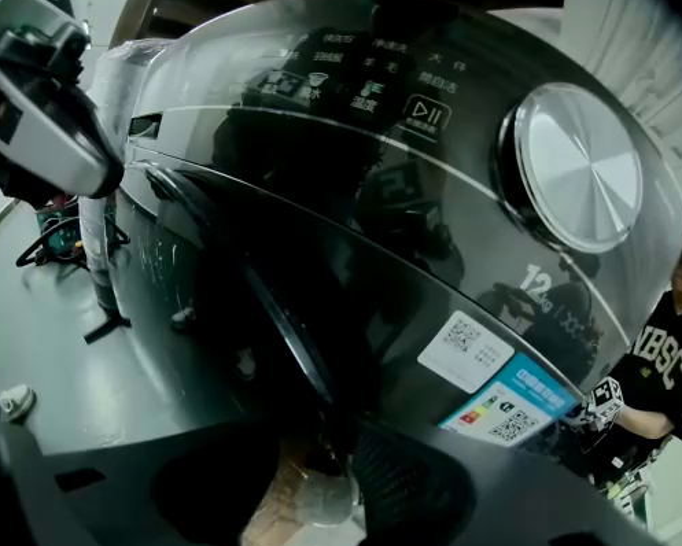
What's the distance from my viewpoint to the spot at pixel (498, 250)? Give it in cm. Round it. 7cm.
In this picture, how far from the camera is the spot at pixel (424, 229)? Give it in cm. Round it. 8cm.
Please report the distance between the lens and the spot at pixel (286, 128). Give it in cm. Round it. 9cm.
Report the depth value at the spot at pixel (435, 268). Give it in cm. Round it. 8cm.
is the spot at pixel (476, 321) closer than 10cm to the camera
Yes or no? Yes.
